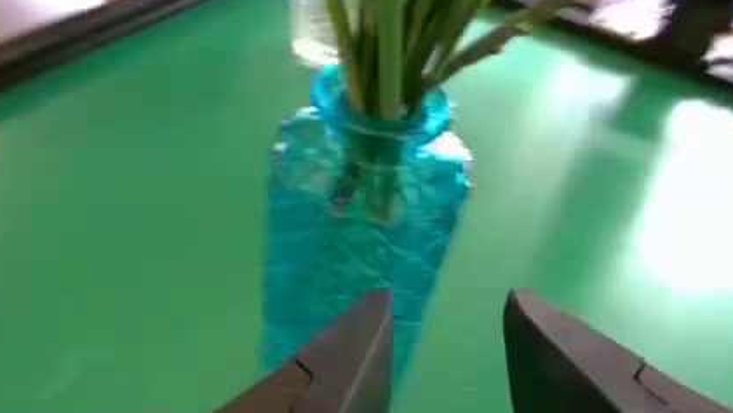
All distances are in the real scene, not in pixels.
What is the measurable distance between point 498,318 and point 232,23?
0.315 metres

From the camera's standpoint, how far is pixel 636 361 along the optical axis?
0.071 metres

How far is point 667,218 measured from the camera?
35.0 centimetres

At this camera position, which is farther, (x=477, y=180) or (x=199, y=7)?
(x=199, y=7)

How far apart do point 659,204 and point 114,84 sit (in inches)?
14.14

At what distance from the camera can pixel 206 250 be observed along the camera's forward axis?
0.277m

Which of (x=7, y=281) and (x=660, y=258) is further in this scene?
(x=660, y=258)

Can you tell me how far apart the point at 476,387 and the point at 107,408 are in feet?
0.482

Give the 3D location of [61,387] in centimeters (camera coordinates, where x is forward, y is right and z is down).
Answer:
(21.7, -11.4, 6.8)

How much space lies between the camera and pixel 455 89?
0.429 m

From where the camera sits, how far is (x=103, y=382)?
221mm

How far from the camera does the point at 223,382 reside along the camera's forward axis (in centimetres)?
22.7

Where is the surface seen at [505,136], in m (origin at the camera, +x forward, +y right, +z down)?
(0.391, 0.098, -0.049)

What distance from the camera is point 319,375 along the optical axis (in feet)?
0.231

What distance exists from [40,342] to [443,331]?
0.550 feet

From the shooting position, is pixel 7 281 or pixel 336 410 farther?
pixel 7 281

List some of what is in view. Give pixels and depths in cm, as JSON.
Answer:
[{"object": "blue vase", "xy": [361, 220], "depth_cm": 15.0}]

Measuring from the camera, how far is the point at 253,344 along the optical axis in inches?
9.53
